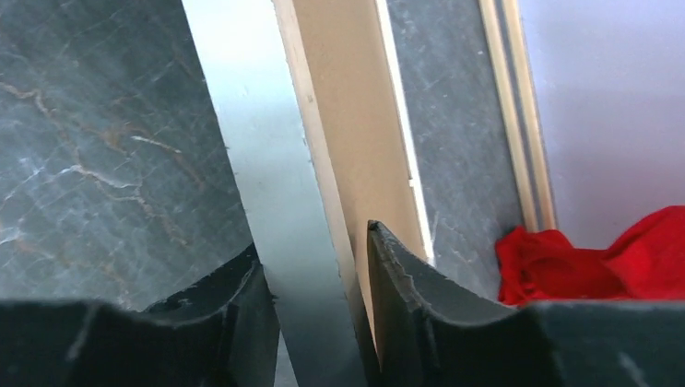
Find out if the brown board at (348, 100) is farther than 3 inches from the camera
Answer:
Yes
In this picture, how far from the camera is the spot at pixel (73, 243) (inches)?
Answer:
Roughly 9.6 inches
I want to know how far the spot at pixel (500, 350) is from the camera. (in inches)
Answer:
Roughly 1.7 inches
what depth is the spot at pixel (299, 158) at
(in inches)
Answer:
Roughly 3.9 inches
How far does the spot at pixel (608, 115) lie from the point of view of this shot (inches)?
Answer:
Roughly 23.6 inches
Can you tell if the spot at pixel (282, 81) is more than 7.8 inches away from the camera?
Answer:
No
quick q: the spot at pixel (454, 131) farther from cam than the spot at pixel (82, 2)?
Answer:
Yes
